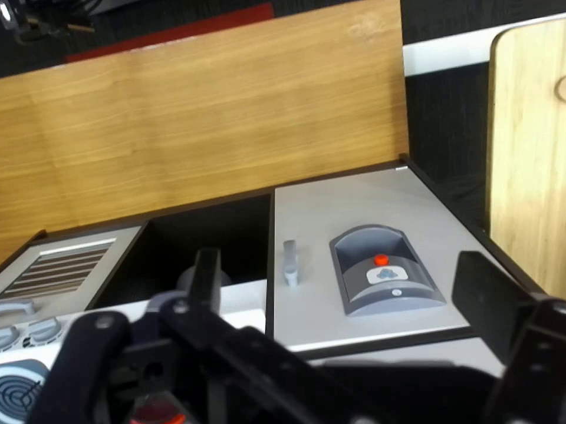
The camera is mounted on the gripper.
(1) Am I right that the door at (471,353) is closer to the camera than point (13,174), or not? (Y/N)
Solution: Y.
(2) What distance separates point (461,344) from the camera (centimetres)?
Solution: 42.4
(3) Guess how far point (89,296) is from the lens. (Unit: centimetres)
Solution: 69.6
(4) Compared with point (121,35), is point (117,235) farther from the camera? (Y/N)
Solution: N.
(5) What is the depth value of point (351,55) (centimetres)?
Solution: 90.8
